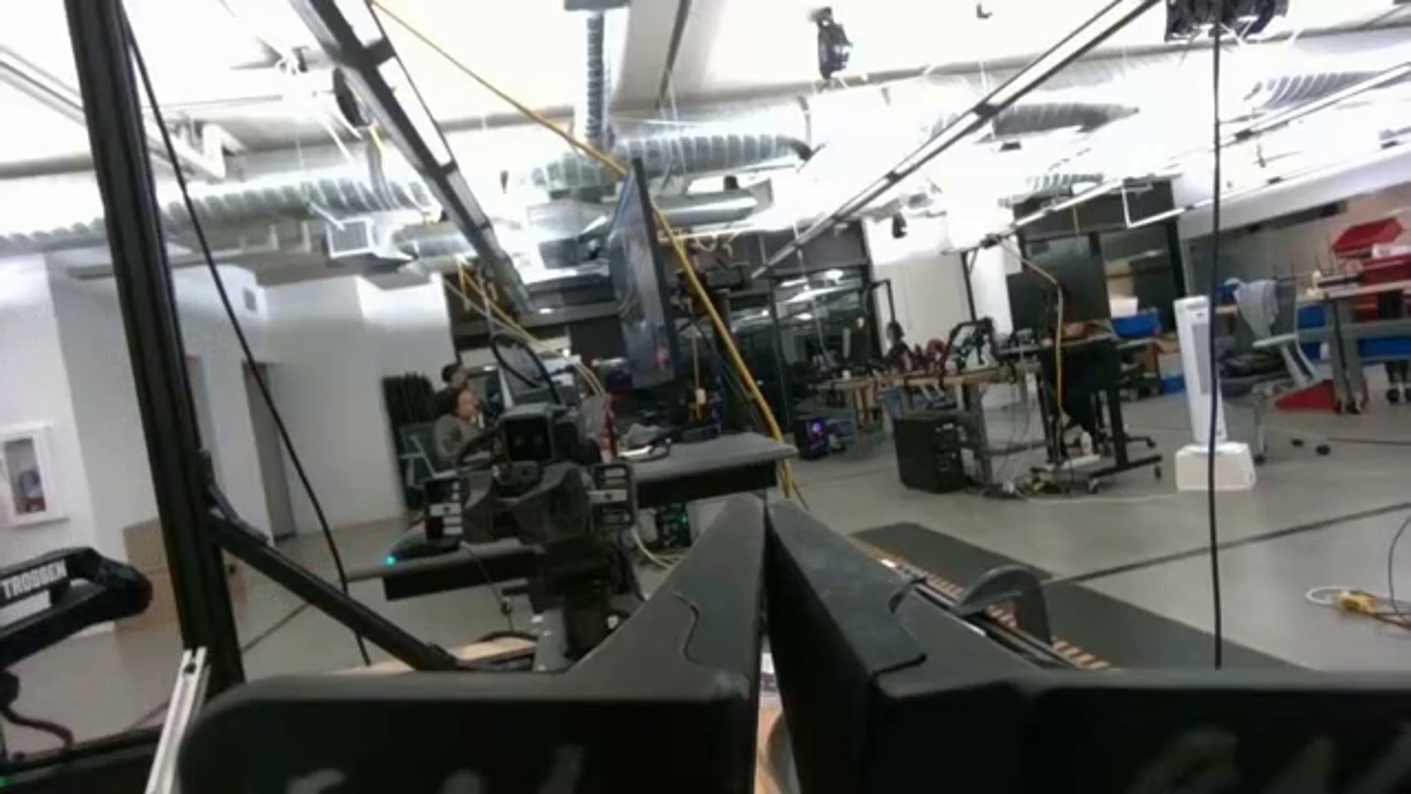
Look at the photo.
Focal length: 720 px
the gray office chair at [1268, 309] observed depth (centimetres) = 463
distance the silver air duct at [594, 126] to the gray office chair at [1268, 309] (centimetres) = 450
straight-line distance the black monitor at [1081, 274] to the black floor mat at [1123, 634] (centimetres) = 318
